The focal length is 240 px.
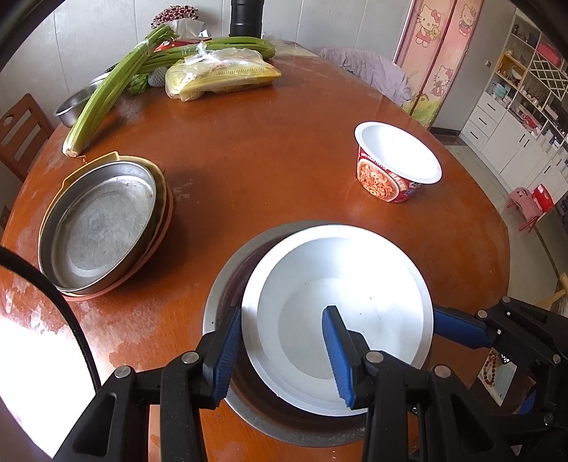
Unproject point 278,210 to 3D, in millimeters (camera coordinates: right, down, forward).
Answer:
(-5, -20, 224)

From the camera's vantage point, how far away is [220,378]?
0.067 metres

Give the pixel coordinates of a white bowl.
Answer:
[336, 301]

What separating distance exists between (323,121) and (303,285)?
0.288m

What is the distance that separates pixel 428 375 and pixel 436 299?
0.514ft

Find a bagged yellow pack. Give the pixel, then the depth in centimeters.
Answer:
(222,76), 33.9 centimeters

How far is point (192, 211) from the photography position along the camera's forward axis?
0.704 feet

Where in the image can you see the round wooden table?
(268, 157)

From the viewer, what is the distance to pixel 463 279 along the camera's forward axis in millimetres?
200

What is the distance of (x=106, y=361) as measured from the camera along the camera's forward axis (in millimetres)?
125

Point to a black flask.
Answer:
(247, 12)

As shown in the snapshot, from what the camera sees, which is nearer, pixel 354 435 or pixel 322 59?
pixel 354 435

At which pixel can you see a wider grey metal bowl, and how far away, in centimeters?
[226, 275], 13.6 centimeters

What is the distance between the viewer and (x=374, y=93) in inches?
18.55

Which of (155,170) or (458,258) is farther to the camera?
(458,258)

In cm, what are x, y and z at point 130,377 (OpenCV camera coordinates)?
(-5.4, 4.9, 5.7)

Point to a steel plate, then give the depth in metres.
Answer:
[97, 225], 0.168 metres

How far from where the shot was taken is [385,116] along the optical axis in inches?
15.43

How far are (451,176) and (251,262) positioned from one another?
35.8 centimetres

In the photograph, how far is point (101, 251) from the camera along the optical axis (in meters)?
0.155

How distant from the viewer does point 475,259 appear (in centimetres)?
21.8

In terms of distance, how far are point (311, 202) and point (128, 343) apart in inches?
8.35

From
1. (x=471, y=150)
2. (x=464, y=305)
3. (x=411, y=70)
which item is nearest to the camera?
(x=464, y=305)
